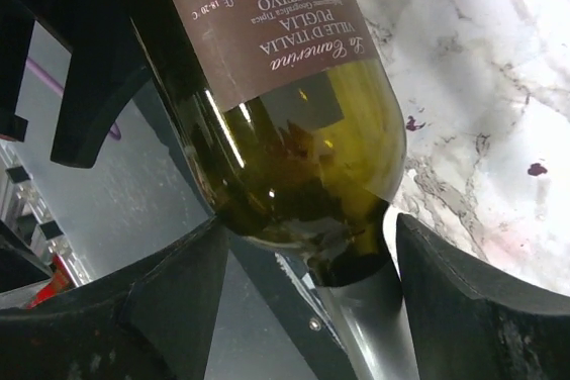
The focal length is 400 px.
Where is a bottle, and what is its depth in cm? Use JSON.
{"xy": [277, 94], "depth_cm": 10.2}
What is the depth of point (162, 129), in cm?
41.6
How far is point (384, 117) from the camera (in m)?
0.12
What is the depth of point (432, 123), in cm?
25.1
